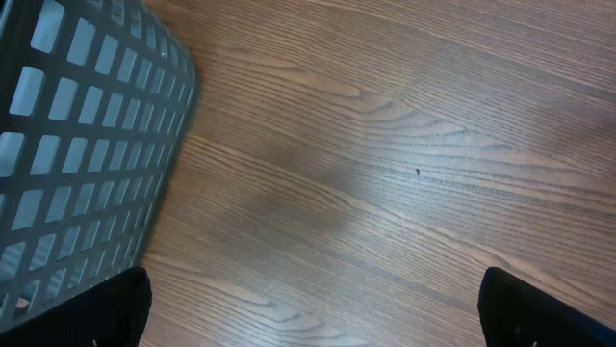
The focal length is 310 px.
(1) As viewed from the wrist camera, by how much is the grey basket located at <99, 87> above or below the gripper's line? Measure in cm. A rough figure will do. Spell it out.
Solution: Up by three centimetres.
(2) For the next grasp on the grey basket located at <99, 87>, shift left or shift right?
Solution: Left.
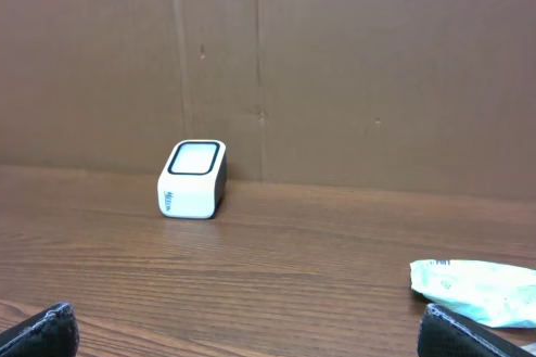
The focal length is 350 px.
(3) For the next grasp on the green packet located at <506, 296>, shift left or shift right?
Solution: Right.
